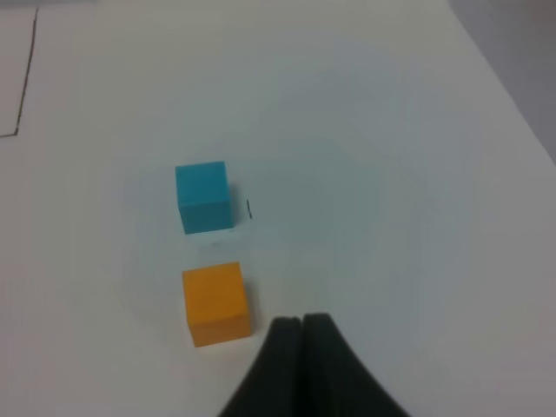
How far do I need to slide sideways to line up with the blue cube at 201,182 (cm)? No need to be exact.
About 6cm left, I think.
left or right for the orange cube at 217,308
Left, no doubt.
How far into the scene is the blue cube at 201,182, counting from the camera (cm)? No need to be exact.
The blue cube at 201,182 sits about 41cm away.
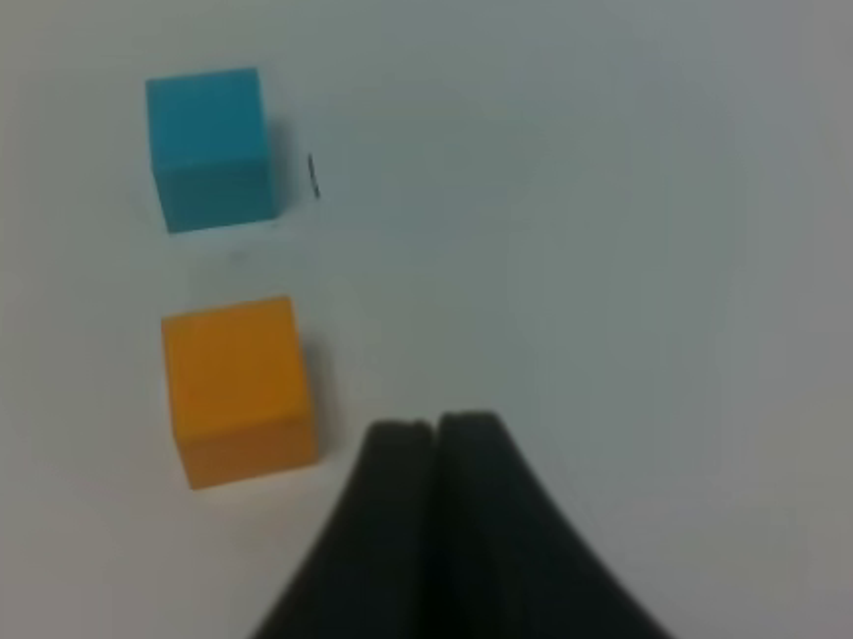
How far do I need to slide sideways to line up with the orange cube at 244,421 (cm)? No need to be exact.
About 4cm left, I think.
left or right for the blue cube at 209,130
Left, no doubt.
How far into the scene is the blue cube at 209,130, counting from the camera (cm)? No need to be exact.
The blue cube at 209,130 sits about 41cm away.
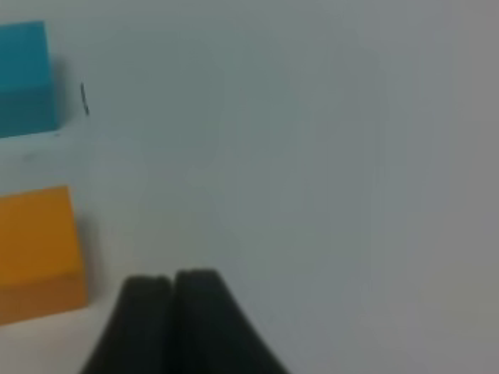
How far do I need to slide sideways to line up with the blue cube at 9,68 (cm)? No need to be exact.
About 6cm left, I think.
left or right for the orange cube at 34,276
Left, no doubt.
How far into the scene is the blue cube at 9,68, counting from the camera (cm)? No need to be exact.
The blue cube at 9,68 sits about 41cm away.
